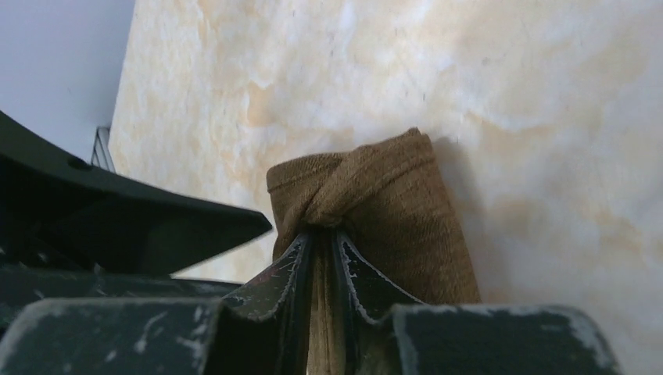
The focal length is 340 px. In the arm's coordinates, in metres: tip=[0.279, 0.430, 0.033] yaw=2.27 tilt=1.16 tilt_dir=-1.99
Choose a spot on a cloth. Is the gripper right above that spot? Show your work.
Cloth: pixel (369, 189)
Going straight down, the gripper lands at: (345, 235)
Offset right in the picture ≈ 0.031 m
Offset up in the picture ≈ 0.018 m
Picture right, in the arm's axes = (cos(yaw), sin(yaw)) = (cos(2.27), sin(2.27)) = (-0.644, 0.765)
Picture up, in the arm's axes = (-sin(yaw), cos(yaw)) = (-0.765, -0.644)
Move = offset right * picture right + offset up * picture up = 0.031 * (-0.644, 0.765) + 0.018 * (-0.765, -0.644) = (-0.034, 0.012) m
Target = tip + move = (0.279, 0.430) + (-0.034, 0.012) = (0.245, 0.442) m
Length of the move = sqrt((-0.034)^2 + 0.012^2) = 0.036 m
Lined up (within 0.02 m)? 0.036 >= 0.02, so no
